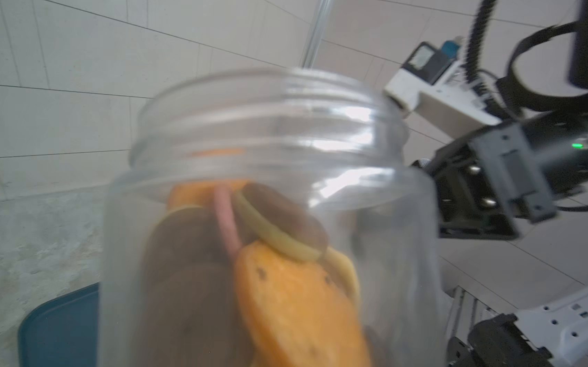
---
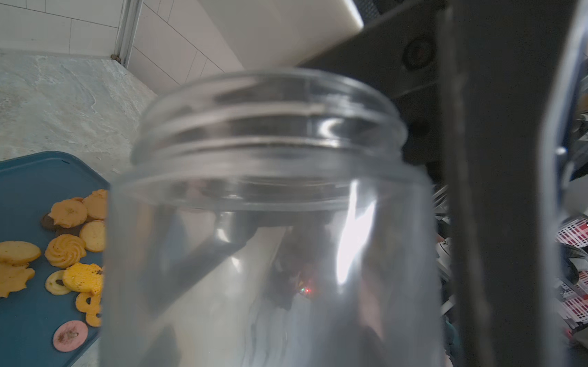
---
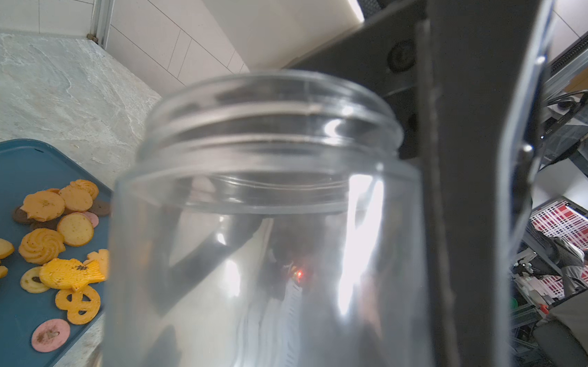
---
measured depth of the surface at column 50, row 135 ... 14.2 in
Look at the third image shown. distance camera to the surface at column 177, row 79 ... 27.7 in
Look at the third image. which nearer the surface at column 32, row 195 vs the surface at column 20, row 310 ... The surface at column 20, row 310
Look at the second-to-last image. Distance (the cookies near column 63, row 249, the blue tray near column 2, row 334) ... 3.6 in
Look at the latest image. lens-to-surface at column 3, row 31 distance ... 17.7 in
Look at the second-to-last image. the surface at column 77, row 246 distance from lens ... 10.8 in
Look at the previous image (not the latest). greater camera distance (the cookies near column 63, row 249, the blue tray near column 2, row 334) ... The cookies
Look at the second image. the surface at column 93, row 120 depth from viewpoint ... 18.3 in
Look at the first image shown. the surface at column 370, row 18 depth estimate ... 28.8 in
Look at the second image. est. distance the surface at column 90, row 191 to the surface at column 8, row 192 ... 3.6 in
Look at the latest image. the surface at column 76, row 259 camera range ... 10.6 in
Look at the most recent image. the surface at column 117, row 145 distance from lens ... 17.3 in
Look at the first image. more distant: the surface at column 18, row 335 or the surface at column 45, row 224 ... The surface at column 45, row 224
